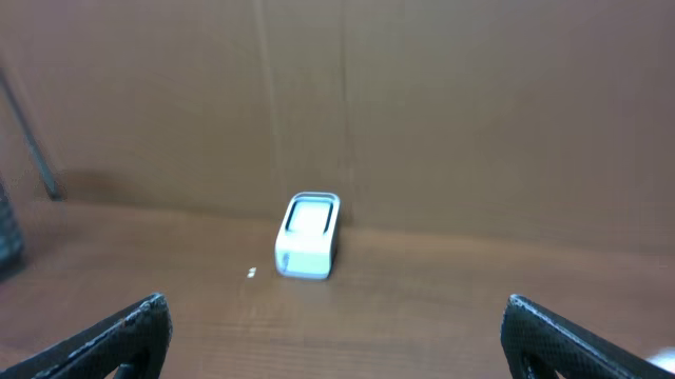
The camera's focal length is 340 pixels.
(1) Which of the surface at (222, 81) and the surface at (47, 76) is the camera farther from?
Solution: The surface at (47, 76)
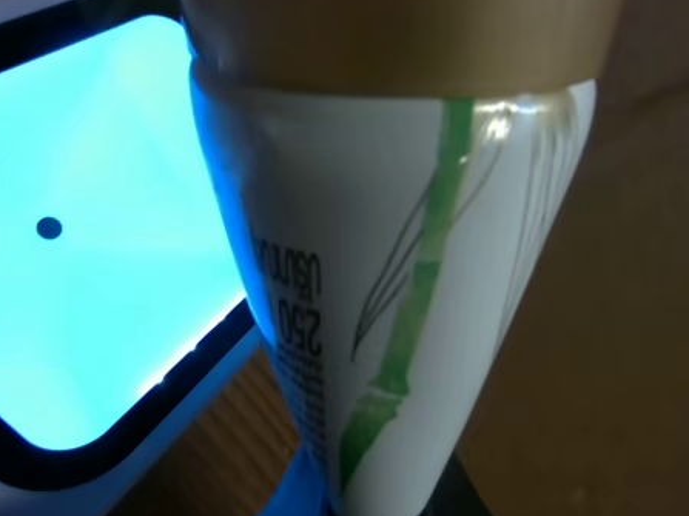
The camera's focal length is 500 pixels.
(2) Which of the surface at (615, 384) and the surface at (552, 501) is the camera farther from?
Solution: The surface at (552, 501)
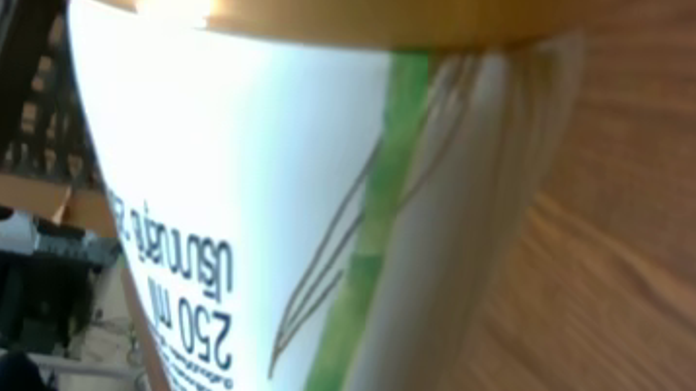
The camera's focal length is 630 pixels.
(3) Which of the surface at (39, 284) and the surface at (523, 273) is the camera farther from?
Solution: The surface at (39, 284)
